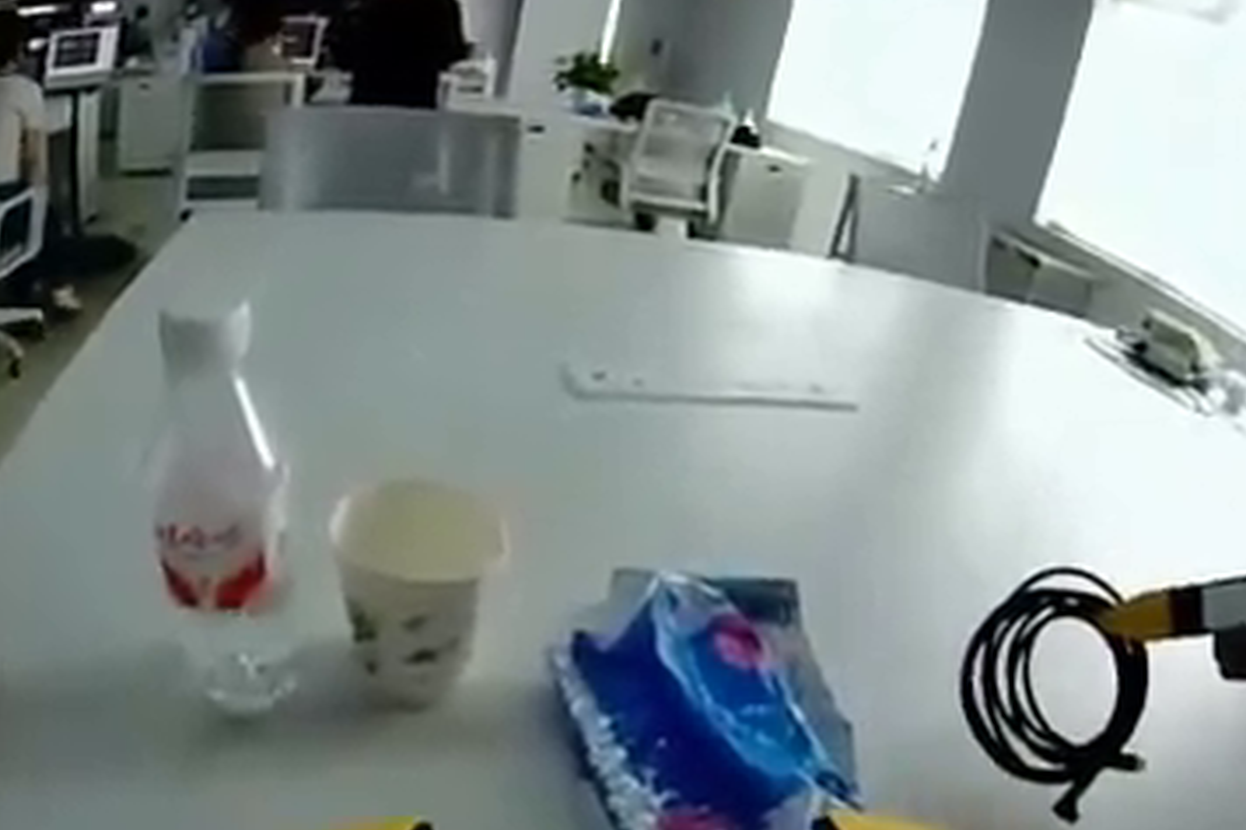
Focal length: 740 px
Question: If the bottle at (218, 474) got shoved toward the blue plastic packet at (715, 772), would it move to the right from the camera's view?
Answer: yes

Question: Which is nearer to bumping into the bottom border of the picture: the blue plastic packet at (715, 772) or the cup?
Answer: the blue plastic packet

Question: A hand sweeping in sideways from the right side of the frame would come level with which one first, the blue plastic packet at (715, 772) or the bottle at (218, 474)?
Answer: the blue plastic packet

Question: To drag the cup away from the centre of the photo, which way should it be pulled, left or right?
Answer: left

